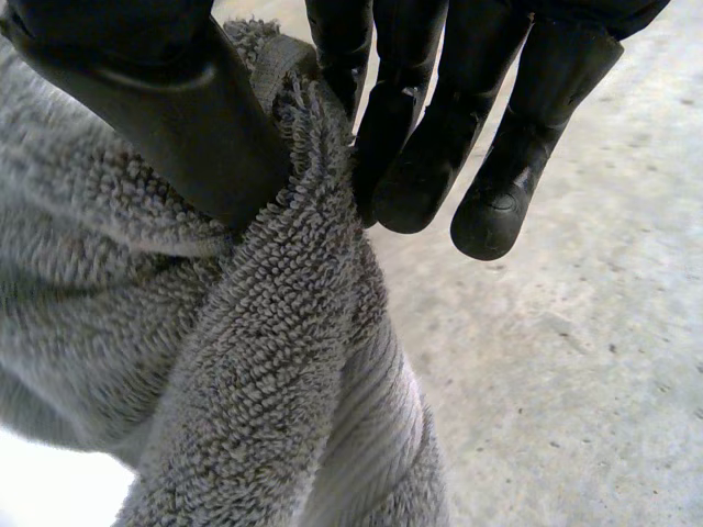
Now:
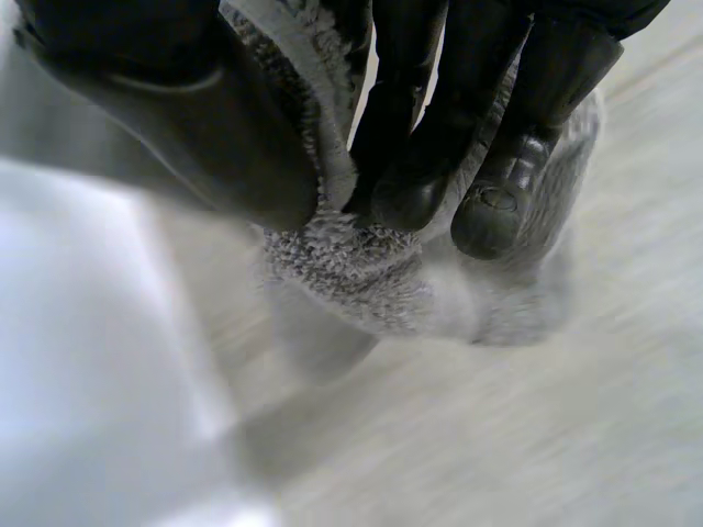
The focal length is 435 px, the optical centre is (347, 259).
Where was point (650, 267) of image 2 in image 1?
[508, 281]
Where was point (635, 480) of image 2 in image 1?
[536, 461]
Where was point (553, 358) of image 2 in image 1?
[451, 376]
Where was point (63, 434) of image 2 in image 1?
out of view
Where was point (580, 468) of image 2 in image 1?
[493, 464]
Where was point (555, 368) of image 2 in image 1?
[455, 384]
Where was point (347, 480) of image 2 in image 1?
out of view
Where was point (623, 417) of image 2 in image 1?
[516, 411]
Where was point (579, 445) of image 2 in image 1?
[488, 445]
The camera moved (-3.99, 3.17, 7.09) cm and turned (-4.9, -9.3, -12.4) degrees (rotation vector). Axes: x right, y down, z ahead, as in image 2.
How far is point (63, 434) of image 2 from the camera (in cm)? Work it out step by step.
Same point in image 1: out of view, so can't triangulate
Estimated depth ≈ 36.2 cm
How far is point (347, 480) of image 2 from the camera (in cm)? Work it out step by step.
Same point in image 1: out of view, so can't triangulate
Estimated depth ≈ 56.4 cm
